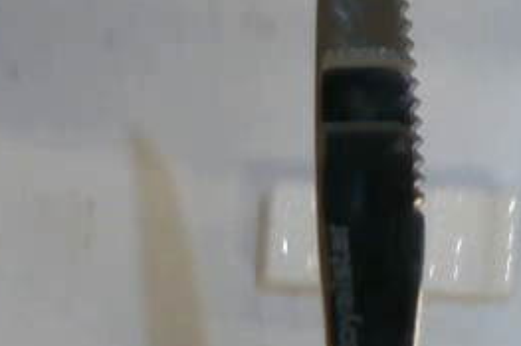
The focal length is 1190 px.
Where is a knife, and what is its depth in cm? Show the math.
Pixel: (365, 86)
Edges: (317, 150), (416, 146)
Span in pixels = sqrt((416 - 317)**2 + (150 - 146)**2) = 99 px
True span ~ 1.4 cm
Distance = focal length * true span / span in pixels = 1190 * 1.4 / 99 = 16.8 cm
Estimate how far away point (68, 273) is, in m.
0.385
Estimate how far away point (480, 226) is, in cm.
35.2
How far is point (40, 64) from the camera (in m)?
0.390
